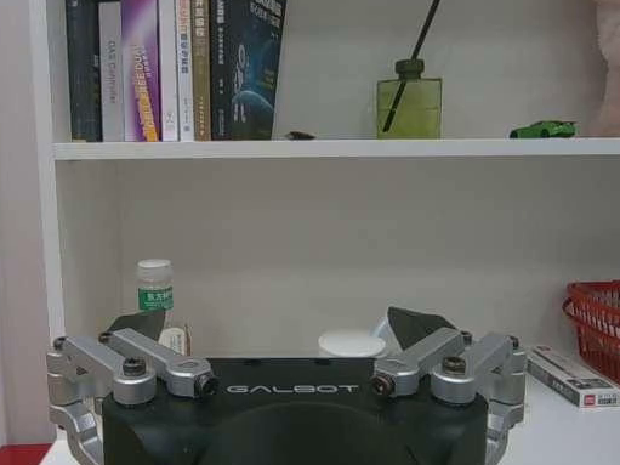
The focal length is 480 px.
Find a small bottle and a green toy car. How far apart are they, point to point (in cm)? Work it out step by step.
Small bottle: pixel (416, 115), depth ~ 68.9 cm
Green toy car: pixel (544, 128), depth ~ 57.5 cm
Gap in the image plane ~ 12.2 cm
Depth gap = 68.9 - 57.5 = 11.4 cm
Total distance = sqrt(gap in the image plane**2 + depth gap**2) = sqrt(12.2**2 + 11.4**2) = 16.7 cm
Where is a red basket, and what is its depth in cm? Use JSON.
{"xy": [603, 310], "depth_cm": 67.8}
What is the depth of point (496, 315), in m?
0.792
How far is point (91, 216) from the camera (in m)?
0.641
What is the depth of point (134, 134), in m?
0.573
